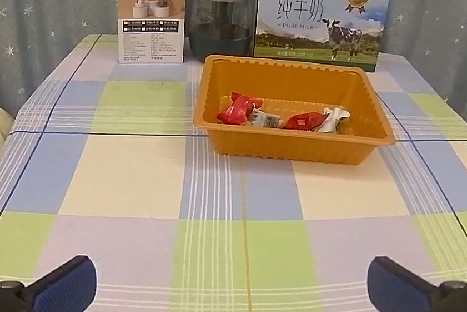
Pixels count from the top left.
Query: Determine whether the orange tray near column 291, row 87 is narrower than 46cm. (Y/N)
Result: Y
